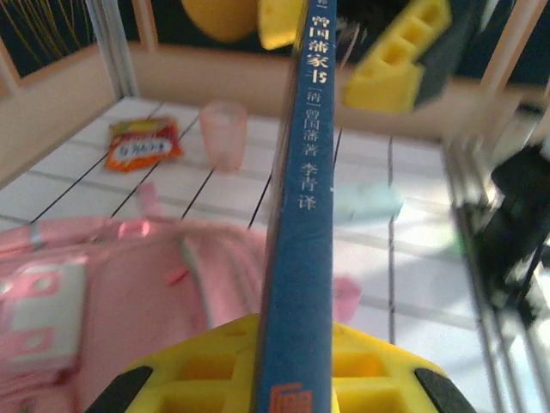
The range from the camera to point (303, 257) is 2 inches.
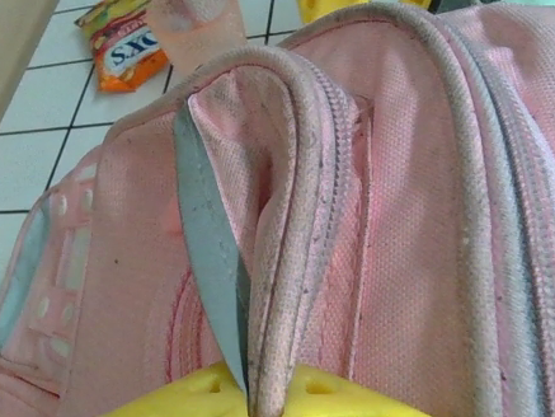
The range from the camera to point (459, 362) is 4 inches.
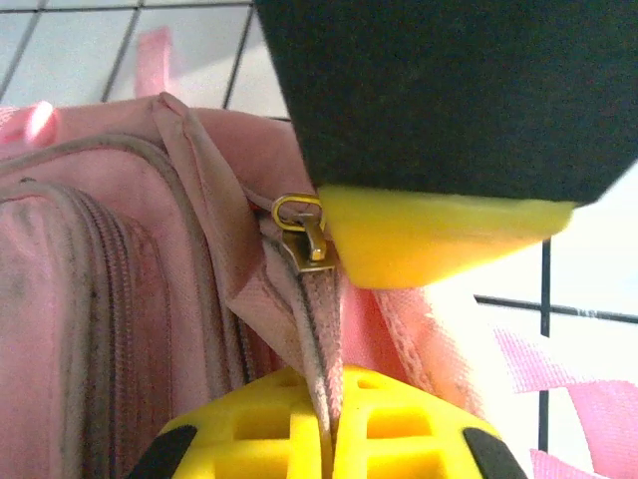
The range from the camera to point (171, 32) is 12 inches.
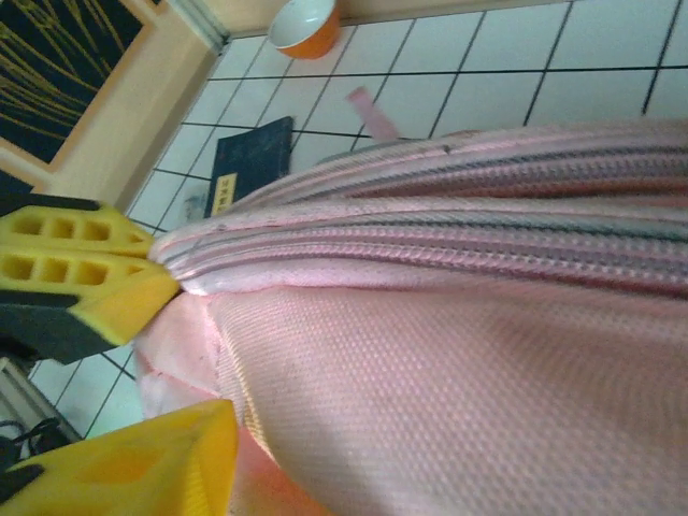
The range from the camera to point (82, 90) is 28 inches.
